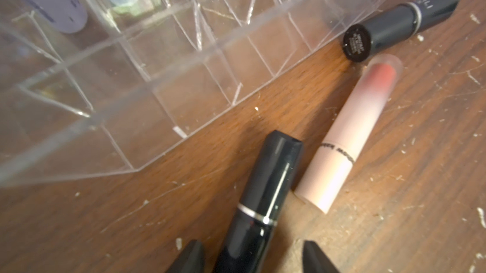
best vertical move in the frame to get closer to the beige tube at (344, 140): up
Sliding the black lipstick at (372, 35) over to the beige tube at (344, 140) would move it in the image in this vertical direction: down.
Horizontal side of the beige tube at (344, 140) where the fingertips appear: left
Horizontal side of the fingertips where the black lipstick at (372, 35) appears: right
